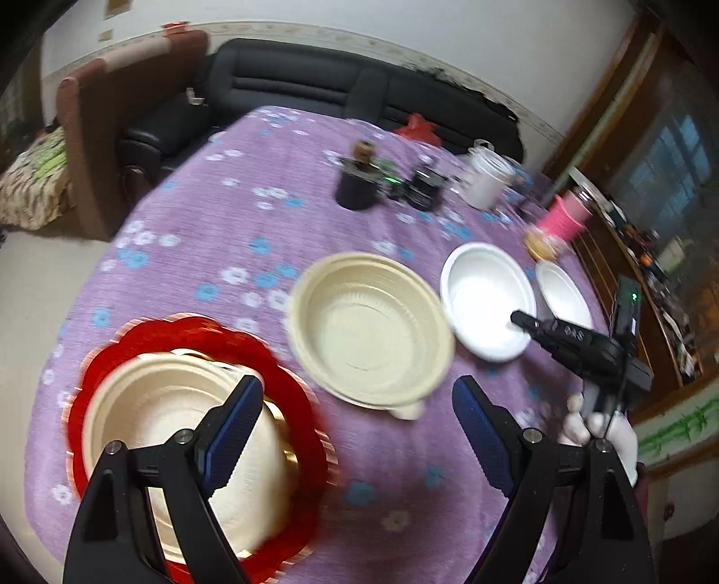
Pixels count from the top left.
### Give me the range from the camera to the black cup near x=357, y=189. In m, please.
~0.344 m

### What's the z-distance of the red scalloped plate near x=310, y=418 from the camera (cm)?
~16.9 cm

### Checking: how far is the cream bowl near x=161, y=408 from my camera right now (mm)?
~161 mm

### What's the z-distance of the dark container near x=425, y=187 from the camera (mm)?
~390 mm

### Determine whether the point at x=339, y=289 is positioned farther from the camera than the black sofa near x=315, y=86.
no

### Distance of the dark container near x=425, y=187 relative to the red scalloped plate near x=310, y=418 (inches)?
~14.3 in

